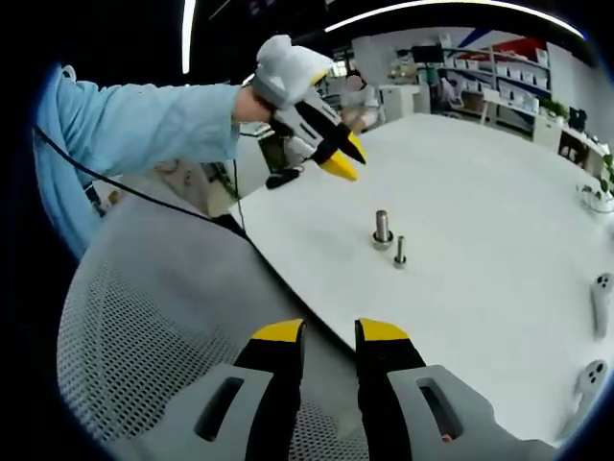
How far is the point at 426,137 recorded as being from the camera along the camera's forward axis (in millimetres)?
662

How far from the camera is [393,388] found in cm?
4.9

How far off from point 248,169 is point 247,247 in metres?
2.081

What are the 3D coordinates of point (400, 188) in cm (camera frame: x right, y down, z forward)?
(18.8, -9.7, 44.7)

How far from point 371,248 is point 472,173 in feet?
1.275

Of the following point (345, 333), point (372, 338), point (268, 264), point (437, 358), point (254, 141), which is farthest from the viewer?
point (254, 141)

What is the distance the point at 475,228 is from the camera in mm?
301

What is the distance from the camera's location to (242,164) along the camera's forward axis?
2146 mm

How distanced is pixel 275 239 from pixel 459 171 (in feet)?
1.666

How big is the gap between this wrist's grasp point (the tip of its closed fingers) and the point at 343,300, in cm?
16.0

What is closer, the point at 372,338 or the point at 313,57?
the point at 372,338

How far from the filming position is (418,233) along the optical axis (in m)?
0.333

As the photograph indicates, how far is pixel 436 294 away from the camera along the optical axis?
243 mm

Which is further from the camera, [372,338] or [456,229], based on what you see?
[456,229]

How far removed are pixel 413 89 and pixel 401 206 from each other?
373.4 centimetres

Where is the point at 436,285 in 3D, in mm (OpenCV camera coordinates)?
(166, 81, 252)

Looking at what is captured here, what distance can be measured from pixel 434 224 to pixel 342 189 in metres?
0.245

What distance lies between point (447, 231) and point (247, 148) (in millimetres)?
2261

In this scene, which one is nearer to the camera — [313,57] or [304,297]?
[313,57]

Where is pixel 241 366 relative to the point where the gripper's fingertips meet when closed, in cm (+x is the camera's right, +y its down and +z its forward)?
(-4.2, -0.3, -6.7)

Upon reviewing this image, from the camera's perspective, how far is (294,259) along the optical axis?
1.197 feet

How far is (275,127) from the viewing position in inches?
8.51

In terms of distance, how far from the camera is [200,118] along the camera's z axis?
0.195m

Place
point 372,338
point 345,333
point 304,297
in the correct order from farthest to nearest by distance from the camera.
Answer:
point 304,297 → point 345,333 → point 372,338

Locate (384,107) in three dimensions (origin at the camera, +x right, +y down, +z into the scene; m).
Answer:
(1.131, -2.196, 3.023)

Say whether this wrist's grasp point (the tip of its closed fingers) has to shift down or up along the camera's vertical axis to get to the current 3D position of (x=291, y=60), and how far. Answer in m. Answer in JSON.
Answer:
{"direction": "up", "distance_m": 0.224}

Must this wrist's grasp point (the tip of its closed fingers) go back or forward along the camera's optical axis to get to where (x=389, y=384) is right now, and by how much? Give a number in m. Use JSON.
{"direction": "back", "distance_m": 0.076}
